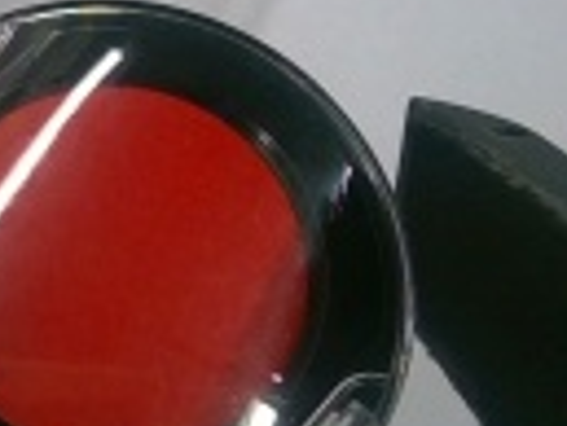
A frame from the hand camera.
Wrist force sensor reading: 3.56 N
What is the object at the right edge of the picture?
A dark, angular block-like object
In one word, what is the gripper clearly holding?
Nothing
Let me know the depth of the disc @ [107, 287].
Approx. 0.085 metres.
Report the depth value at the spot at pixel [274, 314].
Approx. 0.089 metres.
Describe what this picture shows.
A round black case with a clear, shiny cover and a red disc inside sits on a pale surface, beside a dark angular object.
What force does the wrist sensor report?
3.56 N
